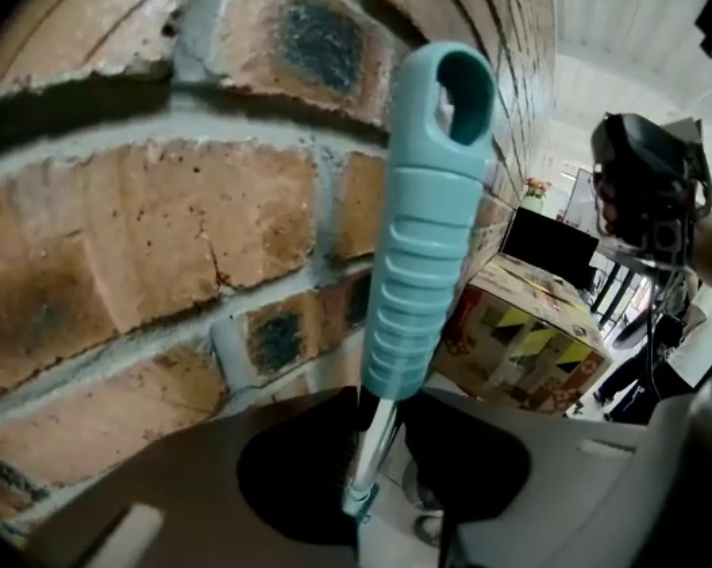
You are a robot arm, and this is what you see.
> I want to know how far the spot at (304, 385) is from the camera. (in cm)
It's about 12.5 cm away.
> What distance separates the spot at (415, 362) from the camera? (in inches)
I'd say 2.9 in.
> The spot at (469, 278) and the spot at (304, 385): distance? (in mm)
That's roughly 446 mm.
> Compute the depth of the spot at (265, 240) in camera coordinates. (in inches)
I'd say 2.7 in.
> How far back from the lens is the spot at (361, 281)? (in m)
The spot at (361, 281) sits about 0.121 m away.
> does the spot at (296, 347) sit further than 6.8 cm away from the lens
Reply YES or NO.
YES
